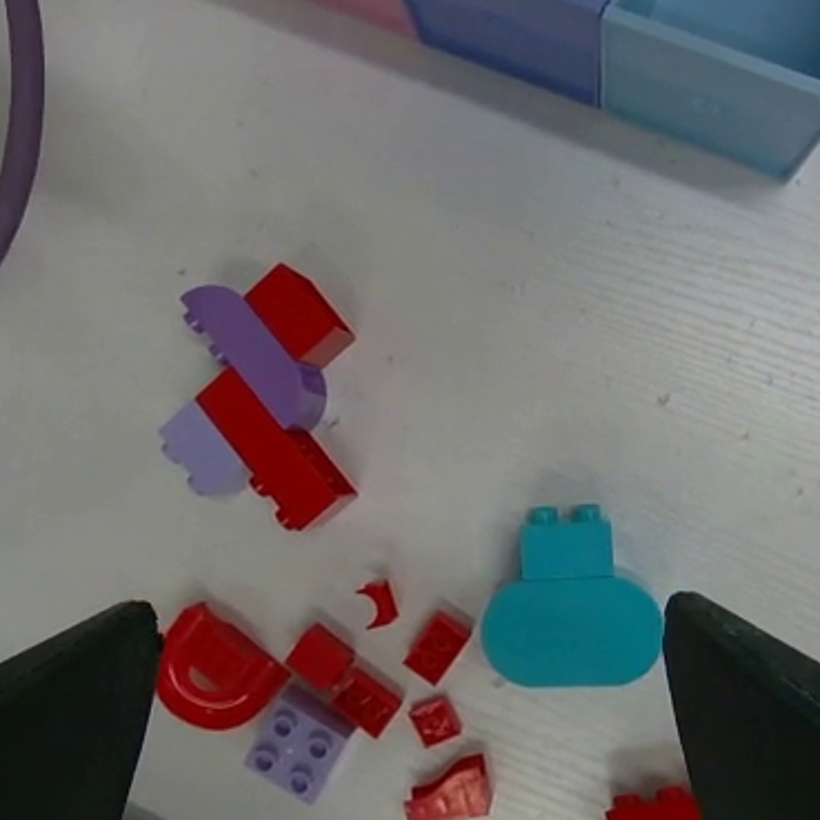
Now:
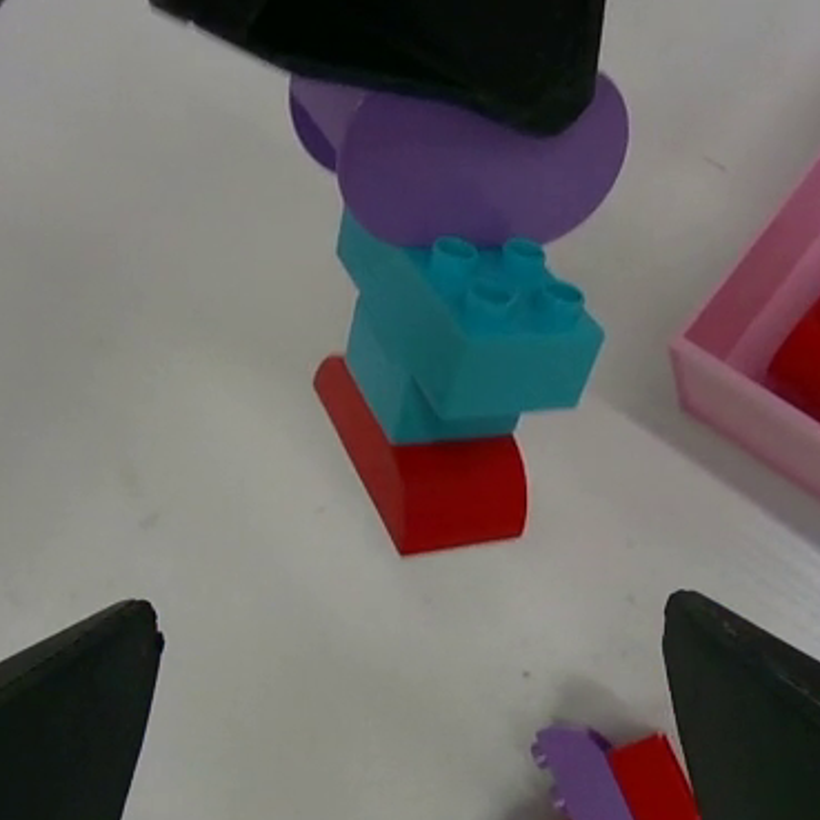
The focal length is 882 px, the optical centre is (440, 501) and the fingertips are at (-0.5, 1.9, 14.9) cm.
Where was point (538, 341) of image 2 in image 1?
out of view
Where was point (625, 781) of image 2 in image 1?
[265, 313]
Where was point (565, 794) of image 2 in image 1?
[222, 347]
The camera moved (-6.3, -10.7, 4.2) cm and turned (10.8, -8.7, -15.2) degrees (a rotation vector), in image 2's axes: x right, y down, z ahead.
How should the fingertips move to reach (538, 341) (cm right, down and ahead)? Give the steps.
Same point in image 1: out of view, so can't triangulate
Depth ≈ 16.7 cm
Right of the camera = (x − centre x) × depth ÷ focal length = (538 − 440) × 16.7 ÷ 882 = 1.9 cm
Down from the camera = (y − centre y) × depth ÷ focal length = (341 − 501) × 16.7 ÷ 882 = -3.0 cm
Offset = (right, down, depth) − fingertips = (1.9, -3.0, 16.7) − (-0.5, 1.9, 14.9) = (2.4, -4.9, 1.8) cm
Would closing now pinch that exact spot? no
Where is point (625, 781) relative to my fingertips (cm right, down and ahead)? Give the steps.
Same point in image 1: (265, 313)
Lens distortion: small
Corrected for the turn = (265, 313) rotated by (-10.8, 8.7, 15.2) degrees = (434, 462)
Shift in y = 462 − 781 = -319 px
Pixels from centre = 462 − 501 = -39 px
Depth = (focal length × move down − pixels from centre × move ahead) ÷ shift = (882 × (-10.7) − (-39) × 4.2) ÷ (-319) = (-9437.4 − (-163.8)) ÷ (-319) = -9273.6 ÷ (-319) = 29.1 cm
Right of the camera = (x − centre x) × depth ÷ focal length = (625 − 440) × 29.1 ÷ 882 = 6.1 cm
Down from the camera = (y − centre y) × depth ÷ focal length = (781 − 501) × 29.1 ÷ 882 = 9.2 cm
Offset = (right, down, depth) − fingertips = (6.1, 9.2, 29.1) − (-0.5, 1.9, 14.9) = (6.6, 7.3, 14.2) cm
Would closing now pinch that exact spot? no
